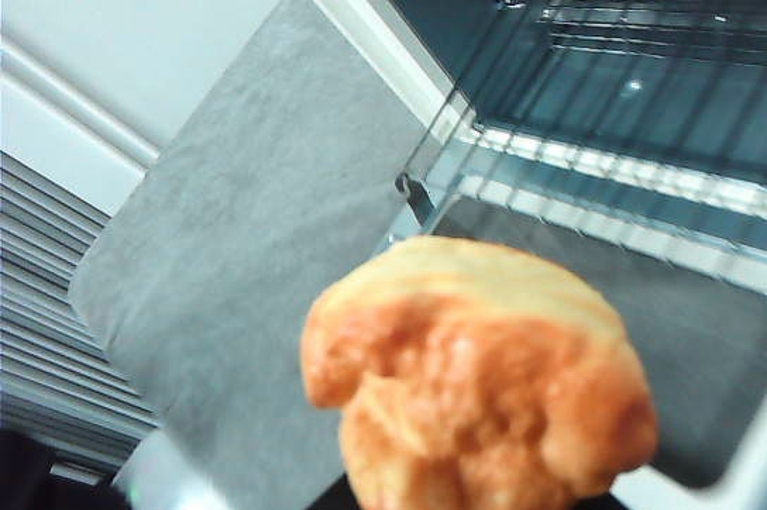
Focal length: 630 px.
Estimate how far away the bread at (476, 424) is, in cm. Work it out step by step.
Actual span ≈ 4.1 cm
Edges: (351, 484), (634, 350)
Apparent span = sqrt((634 - 351)^2 + (484 - 350)^2) = 313 px
Depth = focal length * actual span / apparent span = 630 * 4.1 / 313 = 8.3 cm
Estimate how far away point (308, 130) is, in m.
0.621
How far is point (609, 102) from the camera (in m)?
0.392
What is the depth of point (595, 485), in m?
0.079
